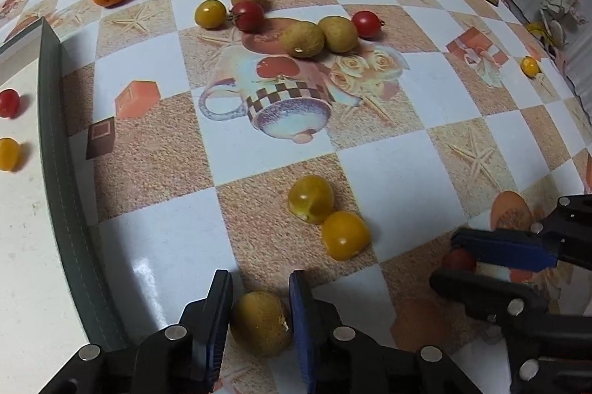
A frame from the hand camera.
(1) If the image were flipped so that left becomes right, which side of the brownish yellow tomato seen at 347,236 would the red tomato seen at 246,12 be on, left or right?
Solution: right
(2) Which is horizontally closer to the image's left edge, the brownish yellow tomato seen at 347,236 or the red tomato seen at 246,12?
Solution: the red tomato
